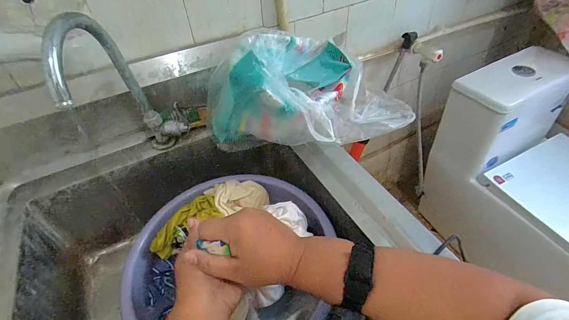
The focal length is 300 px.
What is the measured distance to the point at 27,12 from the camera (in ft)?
1.458

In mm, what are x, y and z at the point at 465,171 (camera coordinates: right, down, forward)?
(549, 34, 918)

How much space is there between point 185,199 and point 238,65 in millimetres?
264

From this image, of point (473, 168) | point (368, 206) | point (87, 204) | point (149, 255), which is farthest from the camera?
point (473, 168)

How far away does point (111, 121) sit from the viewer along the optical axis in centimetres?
55.7

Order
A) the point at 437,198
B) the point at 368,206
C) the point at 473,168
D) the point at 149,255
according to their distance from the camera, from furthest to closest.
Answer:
the point at 437,198 > the point at 473,168 > the point at 149,255 > the point at 368,206

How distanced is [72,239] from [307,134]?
0.478 m

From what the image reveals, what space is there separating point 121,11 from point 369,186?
0.492m

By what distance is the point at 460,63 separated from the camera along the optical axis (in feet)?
3.349

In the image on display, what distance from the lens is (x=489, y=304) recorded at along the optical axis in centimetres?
27.9

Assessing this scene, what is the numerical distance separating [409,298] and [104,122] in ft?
1.838

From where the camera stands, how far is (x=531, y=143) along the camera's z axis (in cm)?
92.4

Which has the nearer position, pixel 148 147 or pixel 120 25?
pixel 120 25

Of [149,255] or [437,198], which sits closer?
[149,255]

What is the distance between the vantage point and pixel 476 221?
38.15 inches

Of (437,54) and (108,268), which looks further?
(437,54)

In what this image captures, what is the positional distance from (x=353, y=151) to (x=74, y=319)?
0.826m

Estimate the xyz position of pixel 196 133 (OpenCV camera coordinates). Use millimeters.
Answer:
(-167, -51, 574)

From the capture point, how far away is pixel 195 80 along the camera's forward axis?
0.573m

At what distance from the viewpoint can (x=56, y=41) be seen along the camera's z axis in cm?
32.2

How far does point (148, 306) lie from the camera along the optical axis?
46.3 centimetres

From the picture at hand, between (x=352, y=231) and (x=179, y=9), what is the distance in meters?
0.484

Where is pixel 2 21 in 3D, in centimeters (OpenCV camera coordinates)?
(-40.3, -19.8, 43.1)
